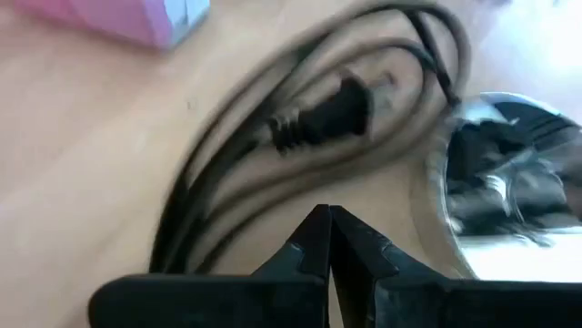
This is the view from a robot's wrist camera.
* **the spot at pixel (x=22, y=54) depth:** 112 mm
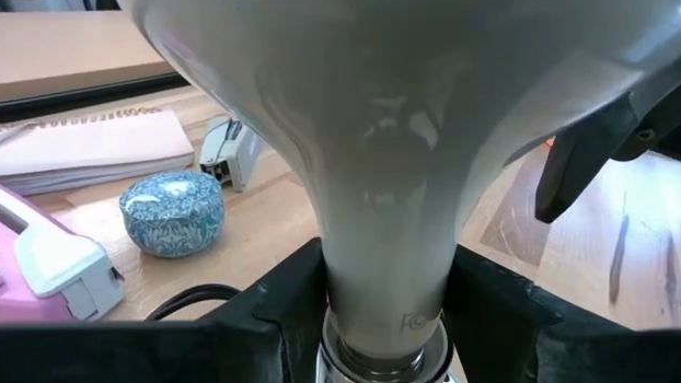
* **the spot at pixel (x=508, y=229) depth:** 288 mm
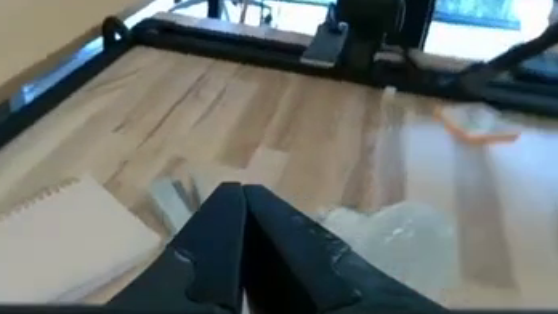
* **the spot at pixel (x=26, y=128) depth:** 588 mm
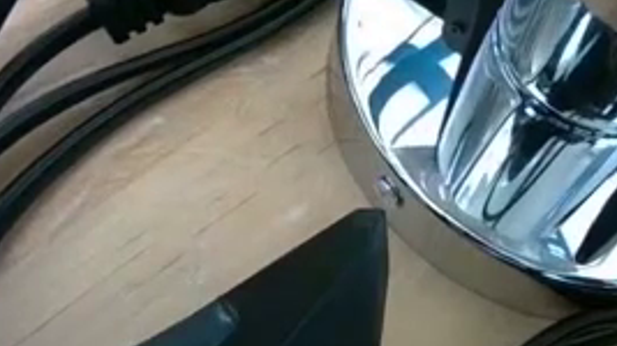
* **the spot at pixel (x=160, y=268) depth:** 135 mm
